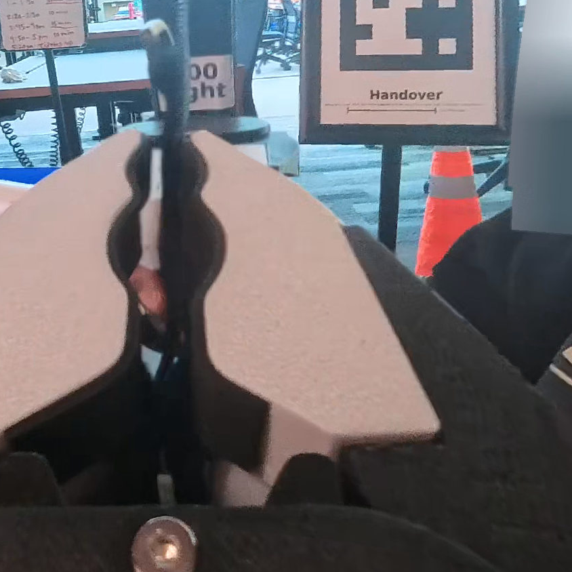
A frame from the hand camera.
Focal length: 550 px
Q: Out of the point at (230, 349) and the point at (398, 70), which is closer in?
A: The point at (230, 349)
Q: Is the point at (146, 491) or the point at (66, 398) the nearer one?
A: The point at (66, 398)
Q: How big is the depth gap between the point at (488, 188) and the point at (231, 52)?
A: 2450 millimeters
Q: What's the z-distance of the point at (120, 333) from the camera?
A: 75 millimeters
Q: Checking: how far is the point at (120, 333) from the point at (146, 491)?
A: 73 millimeters
